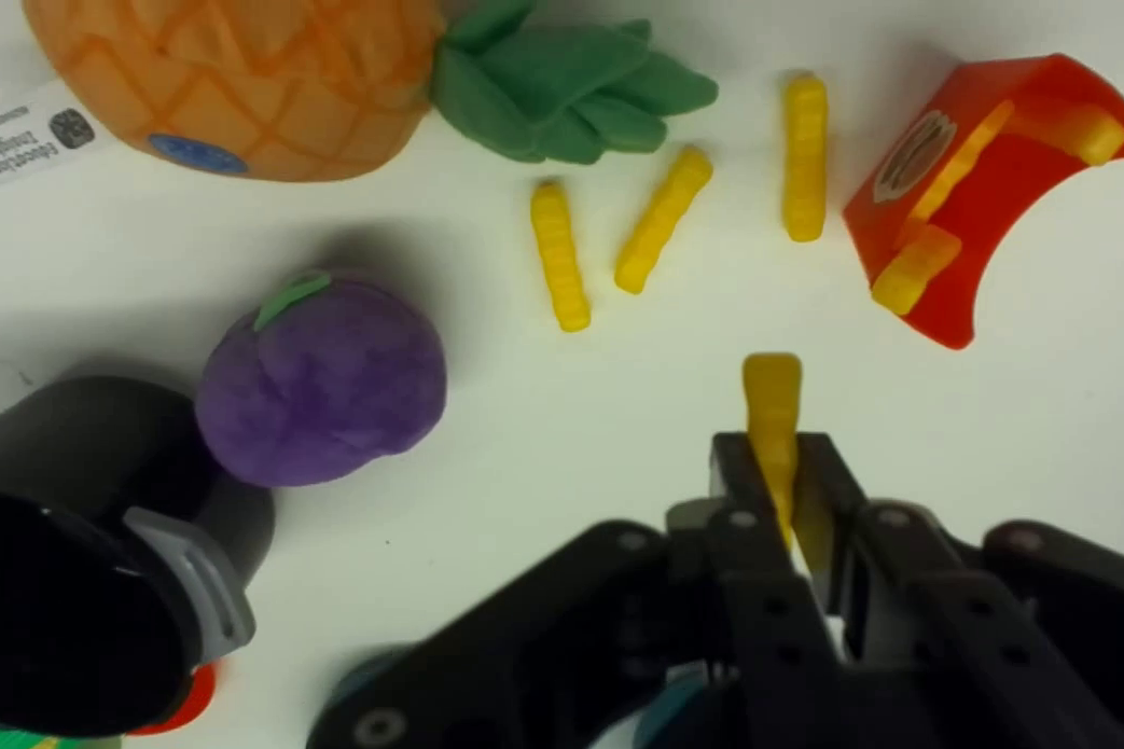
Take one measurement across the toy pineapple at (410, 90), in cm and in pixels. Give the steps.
Actual size ≈ 17.0 cm
Opposite edges: (73, 90), (716, 90)
Apparent size = 716 − 73 = 643 px
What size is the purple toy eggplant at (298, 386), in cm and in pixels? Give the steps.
Actual size ≈ 8.0 cm
Opposite edges: (201, 426), (435, 331)
Apparent size = √((435 − 201)² + (426 − 331)²) = 253 px
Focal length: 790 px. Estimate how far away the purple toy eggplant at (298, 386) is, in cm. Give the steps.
Depth = focal length × actual size ÷ apparent size = 790 × 8.0 ÷ 253 = 25.0 cm
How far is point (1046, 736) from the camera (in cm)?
7.4
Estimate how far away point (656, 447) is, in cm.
33.4
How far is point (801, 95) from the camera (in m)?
0.255
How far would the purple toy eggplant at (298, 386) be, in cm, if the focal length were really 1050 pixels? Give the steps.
Depth = focal length × actual size ÷ apparent size = 1050 × 8.0 ÷ 253 = 33.2 cm
